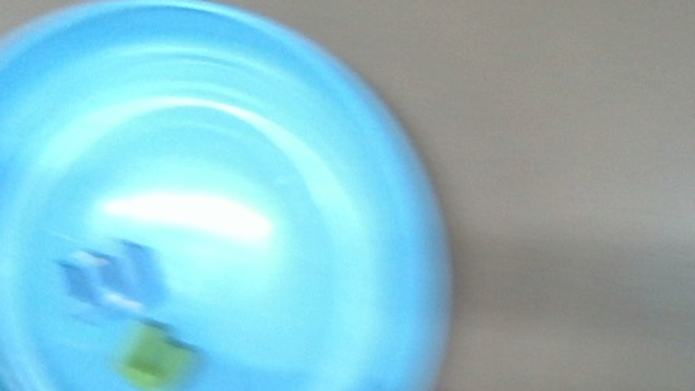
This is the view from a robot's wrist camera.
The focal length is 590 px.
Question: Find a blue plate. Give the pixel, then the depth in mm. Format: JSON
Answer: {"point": [352, 173], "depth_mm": 205}

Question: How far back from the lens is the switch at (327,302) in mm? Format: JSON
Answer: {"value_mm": null}

